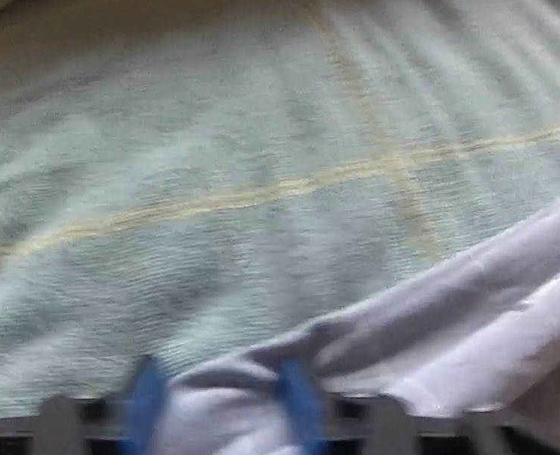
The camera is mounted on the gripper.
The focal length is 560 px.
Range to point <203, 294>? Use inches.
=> 6.5 in
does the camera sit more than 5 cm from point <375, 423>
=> Yes
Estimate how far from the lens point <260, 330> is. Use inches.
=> 6.3 in
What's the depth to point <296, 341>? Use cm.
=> 15.5 cm
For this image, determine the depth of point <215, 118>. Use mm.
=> 207 mm
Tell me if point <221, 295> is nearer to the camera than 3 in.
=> No
